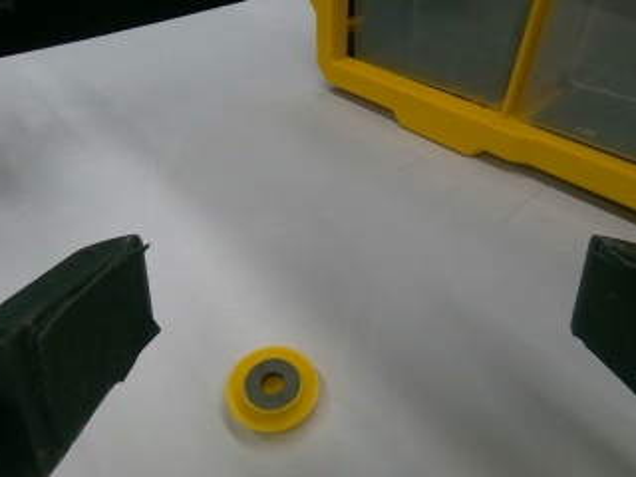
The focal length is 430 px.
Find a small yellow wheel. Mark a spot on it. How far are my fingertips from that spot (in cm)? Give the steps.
Where the fingertips would meet: pixel (359, 263), depth ~ 11.2 cm
Small yellow wheel: pixel (275, 384), depth ~ 14.2 cm
Forward = object depth - fingertip depth = 14.2 - 11.2 = 3.0 cm
Right of the fingertips ~ -2.5 cm
Down from the fingertips ~ 4.2 cm
Distance = sqrt(forward**2 + right**2 + down**2) = sqrt(3.0**2 + (-2.5)**2 + 4.2**2) = 5.7 cm
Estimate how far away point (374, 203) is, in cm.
21.7
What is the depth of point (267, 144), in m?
0.258
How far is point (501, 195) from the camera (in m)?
0.222
